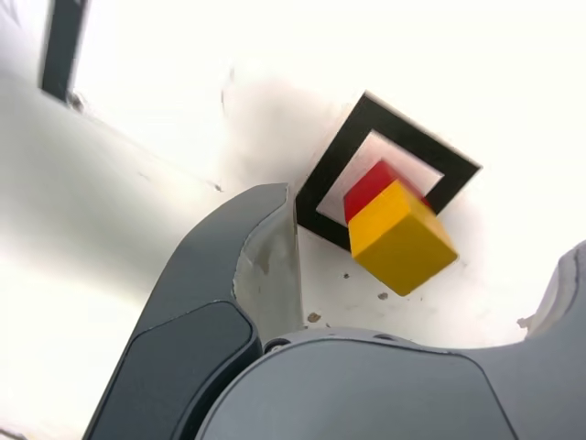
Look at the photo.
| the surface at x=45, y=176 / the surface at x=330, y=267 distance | 234 millimetres |
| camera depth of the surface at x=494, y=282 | 290 millimetres |
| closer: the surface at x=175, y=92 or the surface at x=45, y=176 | the surface at x=175, y=92 |
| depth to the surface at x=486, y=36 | 205 millimetres |
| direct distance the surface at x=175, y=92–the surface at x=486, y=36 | 193 millimetres |
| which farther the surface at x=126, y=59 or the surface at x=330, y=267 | the surface at x=330, y=267 |
